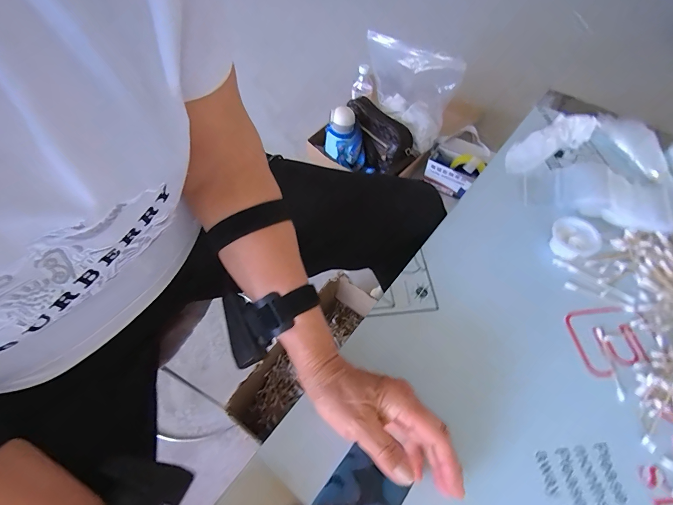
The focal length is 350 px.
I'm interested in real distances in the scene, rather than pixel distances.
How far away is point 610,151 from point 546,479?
0.481 meters

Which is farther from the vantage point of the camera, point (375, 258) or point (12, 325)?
point (375, 258)

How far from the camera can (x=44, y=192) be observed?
162 mm

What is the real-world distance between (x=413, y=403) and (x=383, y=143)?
88.8 centimetres

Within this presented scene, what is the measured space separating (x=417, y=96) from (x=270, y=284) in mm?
891

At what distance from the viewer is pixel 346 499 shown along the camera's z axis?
0.985 feet

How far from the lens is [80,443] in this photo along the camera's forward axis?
0.892ft

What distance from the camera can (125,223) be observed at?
20.2cm

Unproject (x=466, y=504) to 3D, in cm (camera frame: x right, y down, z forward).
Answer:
(11.5, 22.2, 30.4)

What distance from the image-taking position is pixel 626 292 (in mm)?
399

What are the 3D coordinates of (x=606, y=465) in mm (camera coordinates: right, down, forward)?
(245, 193, 313)

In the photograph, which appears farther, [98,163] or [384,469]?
[384,469]

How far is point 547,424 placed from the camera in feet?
1.096

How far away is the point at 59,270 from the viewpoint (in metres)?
0.187

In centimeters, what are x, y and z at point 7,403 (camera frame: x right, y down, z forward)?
(-24.8, 11.4, 26.0)

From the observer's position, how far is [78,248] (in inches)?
7.44

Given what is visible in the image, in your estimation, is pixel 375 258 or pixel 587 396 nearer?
pixel 587 396

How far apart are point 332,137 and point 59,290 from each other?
2.997 ft

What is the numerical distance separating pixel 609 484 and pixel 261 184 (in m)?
0.407

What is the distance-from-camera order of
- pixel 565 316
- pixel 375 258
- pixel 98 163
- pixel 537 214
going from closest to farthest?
1. pixel 98 163
2. pixel 565 316
3. pixel 537 214
4. pixel 375 258

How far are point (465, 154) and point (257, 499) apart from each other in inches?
38.47

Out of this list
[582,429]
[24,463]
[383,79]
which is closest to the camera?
[24,463]

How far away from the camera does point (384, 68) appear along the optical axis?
1025 mm
